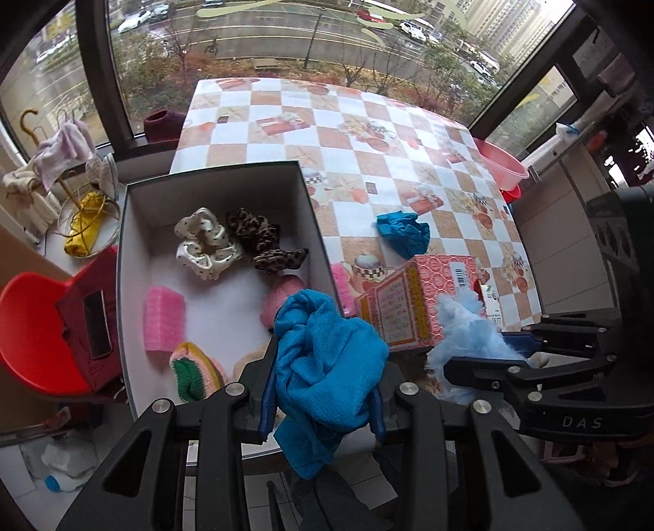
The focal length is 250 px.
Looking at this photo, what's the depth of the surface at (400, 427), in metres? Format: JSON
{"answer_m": 0.066}

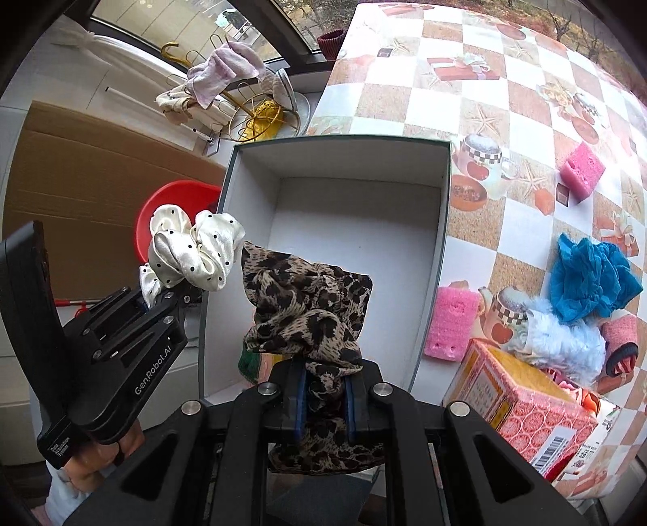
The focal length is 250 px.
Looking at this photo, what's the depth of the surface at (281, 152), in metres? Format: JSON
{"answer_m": 0.225}

